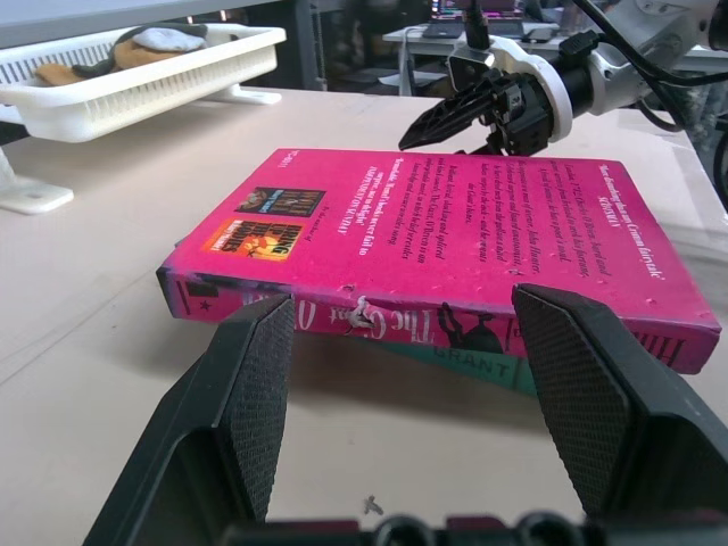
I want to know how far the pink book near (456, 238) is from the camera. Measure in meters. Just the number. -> 0.223
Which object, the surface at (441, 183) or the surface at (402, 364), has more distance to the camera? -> surface at (441, 183)
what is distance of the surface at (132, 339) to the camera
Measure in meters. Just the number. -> 0.257
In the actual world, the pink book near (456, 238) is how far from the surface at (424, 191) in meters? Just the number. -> 0.051
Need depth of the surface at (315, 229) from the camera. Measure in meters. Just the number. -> 0.237
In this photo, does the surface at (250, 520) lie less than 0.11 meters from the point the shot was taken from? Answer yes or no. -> yes
